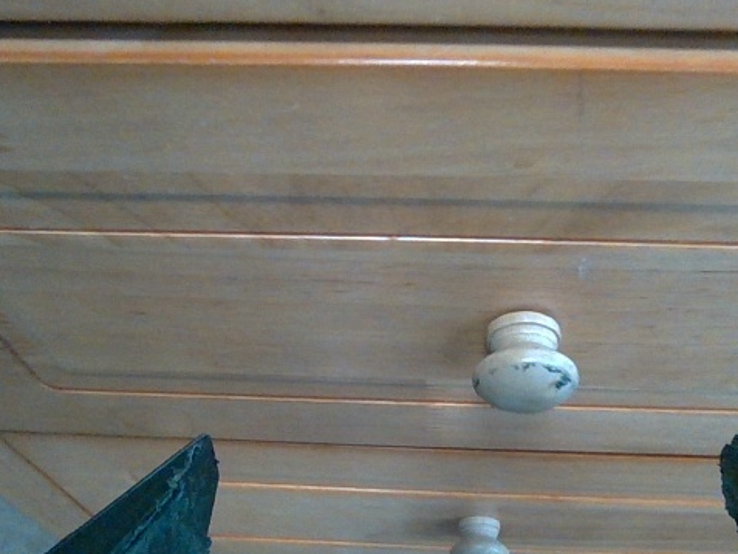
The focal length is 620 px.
Tell me: pixel (178, 353) or pixel (536, 198), which is nearer the camera?
Answer: Pixel (536, 198)
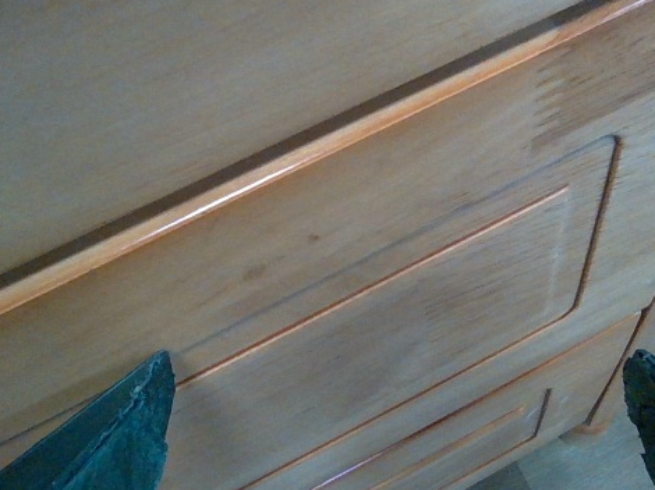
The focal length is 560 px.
Tell me: pixel (166, 358) or pixel (252, 419), which is nearer the camera?
Answer: Pixel (166, 358)
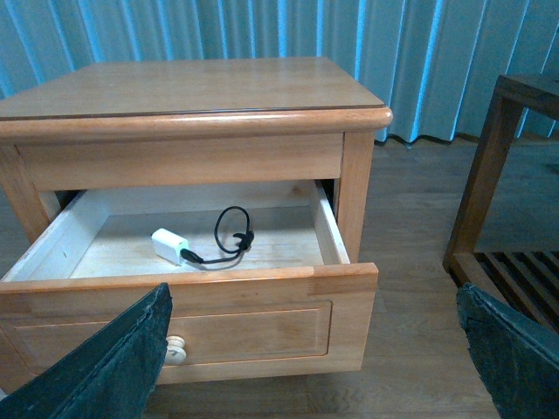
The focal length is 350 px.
Tell me: pixel (431, 209) or pixel (187, 312), which is nearer the camera?
Answer: Pixel (187, 312)
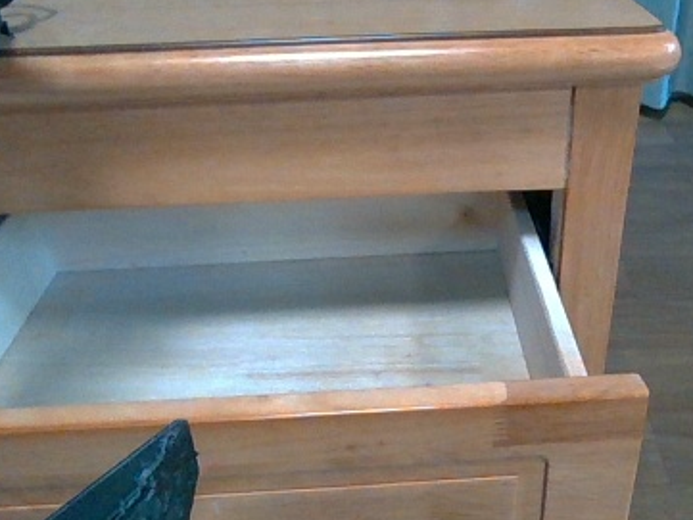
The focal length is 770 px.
Tell me: pixel (626, 417) or pixel (569, 273), which is nearer the camera?
Answer: Pixel (626, 417)
